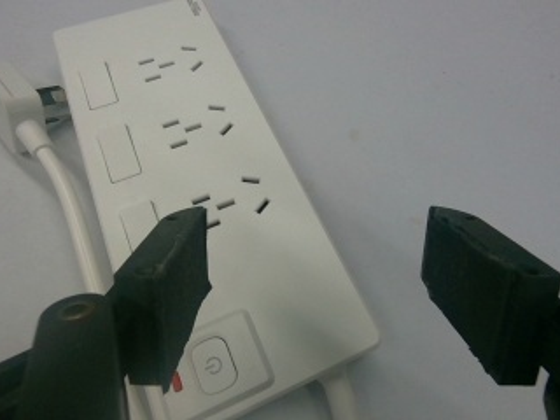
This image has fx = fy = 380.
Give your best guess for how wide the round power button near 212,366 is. 0.014 m
